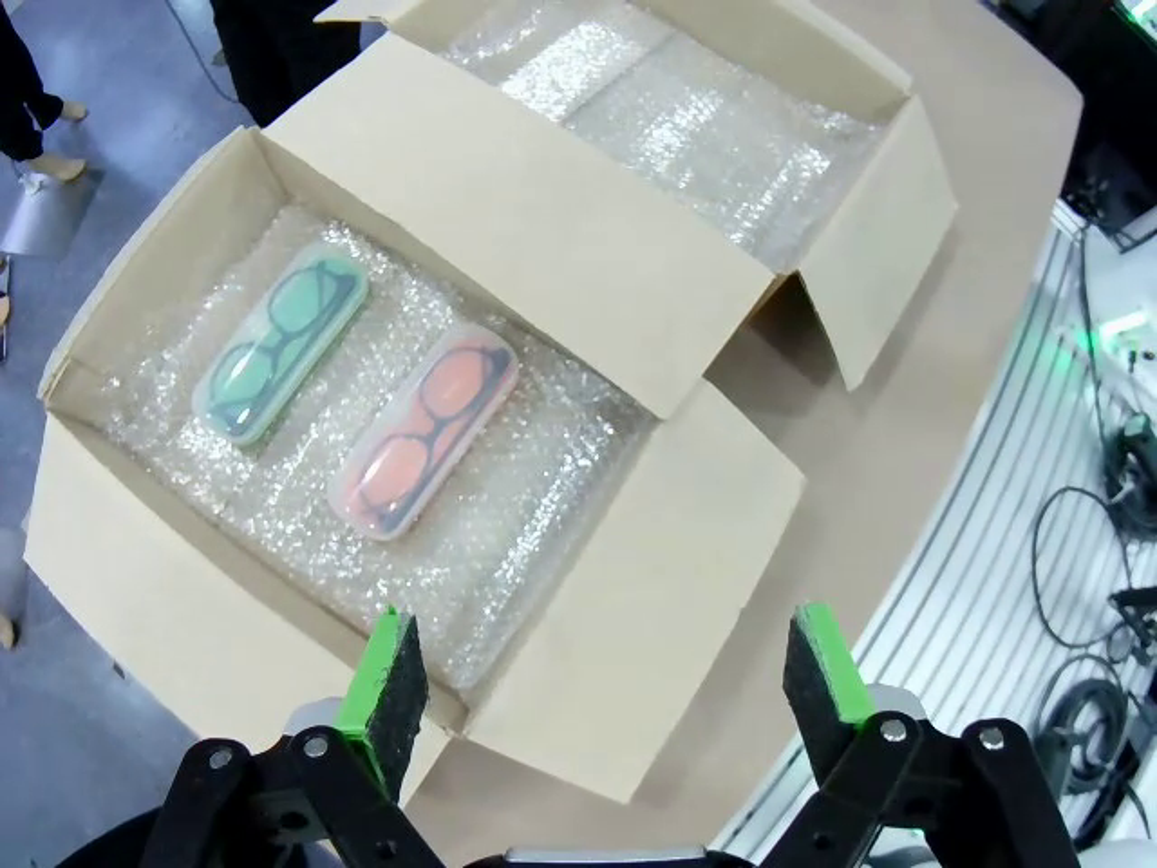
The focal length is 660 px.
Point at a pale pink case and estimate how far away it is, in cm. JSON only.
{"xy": [429, 433], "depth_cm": 45.6}
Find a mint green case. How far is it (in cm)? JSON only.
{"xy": [281, 346], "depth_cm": 42.1}
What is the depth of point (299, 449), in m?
0.447
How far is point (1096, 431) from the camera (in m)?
0.684
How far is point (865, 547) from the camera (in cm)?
46.8
